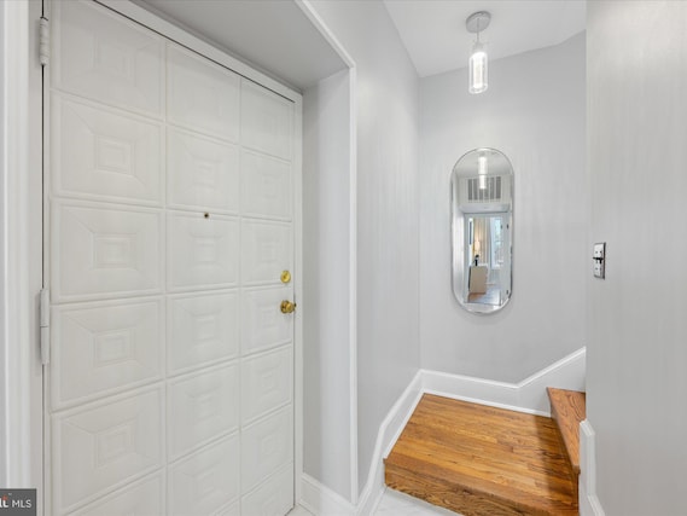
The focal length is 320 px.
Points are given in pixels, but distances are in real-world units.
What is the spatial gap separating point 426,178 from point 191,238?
2.05m

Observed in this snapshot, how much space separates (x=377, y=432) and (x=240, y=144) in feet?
5.14

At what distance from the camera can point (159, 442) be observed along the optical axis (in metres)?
0.99

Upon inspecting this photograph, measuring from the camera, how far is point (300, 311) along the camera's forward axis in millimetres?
1560

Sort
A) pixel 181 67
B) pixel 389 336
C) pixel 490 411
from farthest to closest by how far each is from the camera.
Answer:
pixel 490 411 > pixel 389 336 > pixel 181 67

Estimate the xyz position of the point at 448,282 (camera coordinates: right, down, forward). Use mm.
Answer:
(841, 194, 2563)

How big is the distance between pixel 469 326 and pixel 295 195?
1.76 meters

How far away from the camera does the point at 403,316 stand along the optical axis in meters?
2.22

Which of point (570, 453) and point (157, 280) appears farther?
point (570, 453)

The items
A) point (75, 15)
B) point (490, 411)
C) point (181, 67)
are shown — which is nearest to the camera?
point (75, 15)

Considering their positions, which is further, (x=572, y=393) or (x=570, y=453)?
(x=572, y=393)

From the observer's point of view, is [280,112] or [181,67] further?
[280,112]

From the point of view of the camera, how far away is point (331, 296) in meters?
1.48

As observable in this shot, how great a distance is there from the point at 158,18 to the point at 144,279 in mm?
826

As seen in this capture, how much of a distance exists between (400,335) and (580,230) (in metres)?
1.41

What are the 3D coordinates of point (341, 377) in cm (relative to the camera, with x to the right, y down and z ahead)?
(-1, 54, 144)

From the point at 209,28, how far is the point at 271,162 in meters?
0.50

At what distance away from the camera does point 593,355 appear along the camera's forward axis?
1247 millimetres

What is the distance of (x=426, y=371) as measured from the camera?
2615 millimetres

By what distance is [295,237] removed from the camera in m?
1.53

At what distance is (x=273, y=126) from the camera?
141cm

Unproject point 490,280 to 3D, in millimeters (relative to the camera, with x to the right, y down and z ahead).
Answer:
(1118, 175, 2430)

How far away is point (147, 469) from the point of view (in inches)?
37.8
